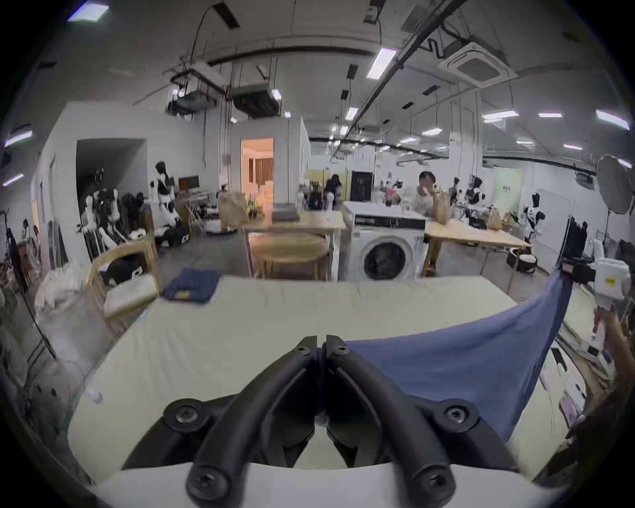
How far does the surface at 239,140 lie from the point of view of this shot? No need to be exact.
502 centimeters.
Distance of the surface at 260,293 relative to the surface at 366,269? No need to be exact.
89 centimeters.
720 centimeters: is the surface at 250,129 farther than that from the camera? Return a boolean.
False
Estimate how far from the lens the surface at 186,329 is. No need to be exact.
55 centimeters.
